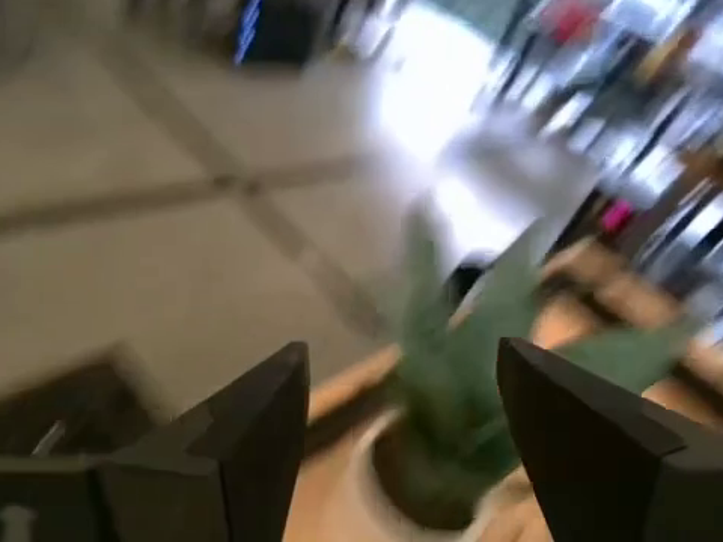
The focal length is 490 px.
(1) depth of the surface at (57, 109)
Roughly is fine.
Solution: It's about 2.0m away.
(2) Say whether the surface at (51, 136) is located less than 1m from the camera that shot this. (Y/N)
Solution: N
(3) Please determine how far apart the surface at (192, 315) and the surface at (467, 191) are. Roughly is fine.
Solution: It comes to 1.8m.
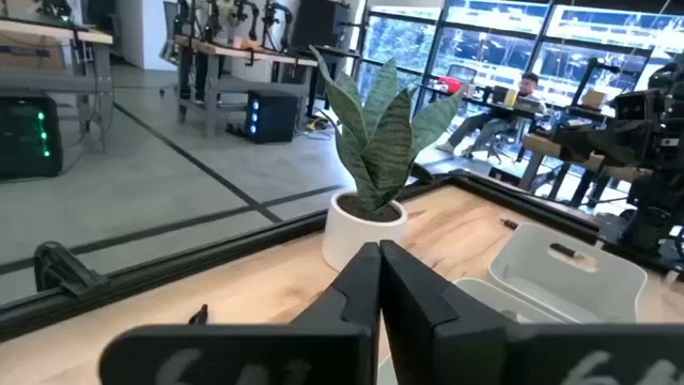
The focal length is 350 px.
(4) depth of the surface at (139, 43)
Roughly is fine.
Solution: It's about 4.6m away.
(5) Say whether the surface at (426, 260) is located less than 1m from the camera that shot this. (Y/N)
Solution: Y
(6) Please determine how far apart the surface at (590, 225) and the surface at (472, 97) are. Roughly is fine.
Solution: It comes to 3.6m.
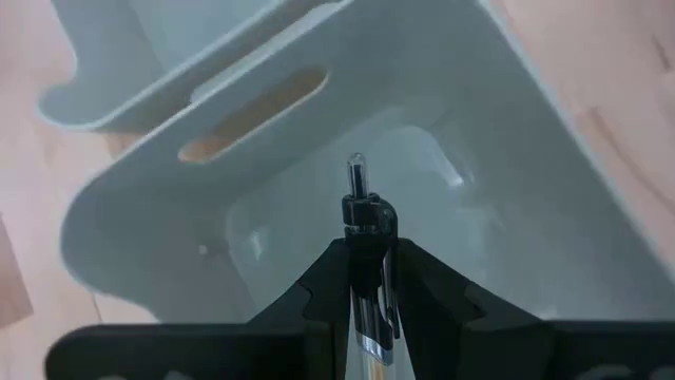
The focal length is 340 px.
(7) depth of the surface at (370, 253)
Roughly is fine.
Solution: It's about 0.1m away.
(8) Say whether the surface at (292, 109) is located less than 0.06m from the camera that shot this. (Y/N)
Solution: N
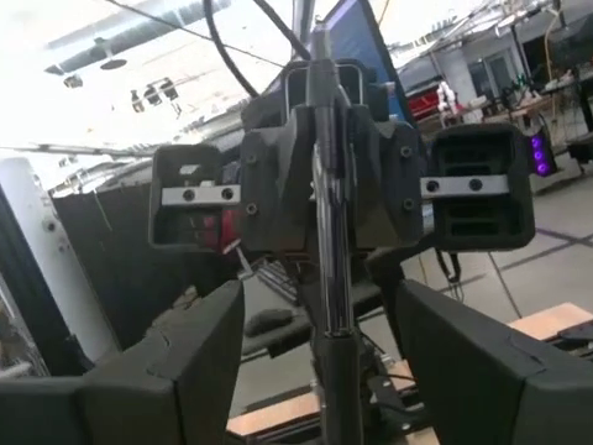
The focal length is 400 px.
(9) depth of the surface at (96, 21)
Roughly is fine.
Solution: It's about 3.5m away.
(10) Say whether the surface at (305, 166) is located less than 0.21m from the camera that shot this. (Y/N)
Solution: Y
